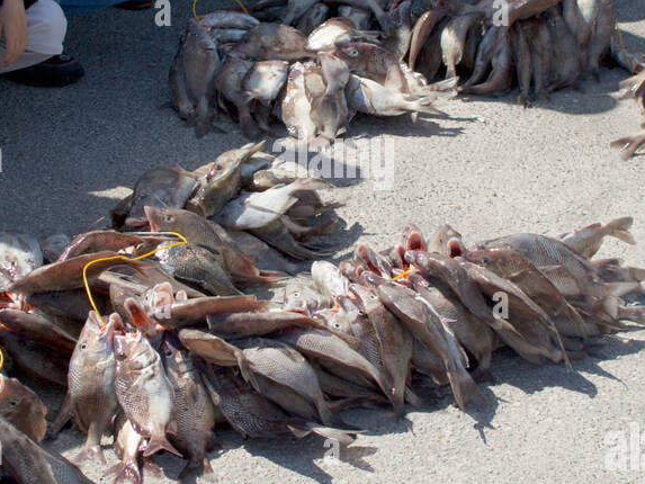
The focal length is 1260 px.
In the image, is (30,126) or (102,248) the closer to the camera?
(102,248)

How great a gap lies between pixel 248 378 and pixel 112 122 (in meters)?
2.07

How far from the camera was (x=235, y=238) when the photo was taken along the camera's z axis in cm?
422

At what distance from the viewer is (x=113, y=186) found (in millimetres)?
4691

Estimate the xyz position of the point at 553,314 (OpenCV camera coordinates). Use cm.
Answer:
(71, 22, 384)

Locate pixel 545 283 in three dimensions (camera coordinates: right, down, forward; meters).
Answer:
(0.67, 0.12, 3.78)

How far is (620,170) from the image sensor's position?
16.0 feet

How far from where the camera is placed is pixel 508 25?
5387mm

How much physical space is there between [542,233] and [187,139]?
1519 millimetres

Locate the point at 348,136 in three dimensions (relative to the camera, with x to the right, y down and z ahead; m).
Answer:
(0.11, -0.43, 5.10)

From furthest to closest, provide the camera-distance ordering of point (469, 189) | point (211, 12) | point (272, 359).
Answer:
point (211, 12), point (469, 189), point (272, 359)

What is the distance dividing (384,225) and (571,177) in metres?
0.82

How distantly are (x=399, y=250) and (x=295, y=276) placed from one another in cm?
48

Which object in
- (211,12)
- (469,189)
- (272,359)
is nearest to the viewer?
(272,359)

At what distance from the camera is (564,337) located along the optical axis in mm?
3857

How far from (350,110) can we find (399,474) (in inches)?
82.8

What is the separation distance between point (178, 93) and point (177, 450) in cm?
221

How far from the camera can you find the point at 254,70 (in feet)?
16.9

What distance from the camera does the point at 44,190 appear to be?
4635 millimetres

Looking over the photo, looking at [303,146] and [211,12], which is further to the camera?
[211,12]

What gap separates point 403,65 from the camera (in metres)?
5.50

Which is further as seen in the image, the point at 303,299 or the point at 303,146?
the point at 303,146

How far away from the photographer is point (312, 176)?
458cm
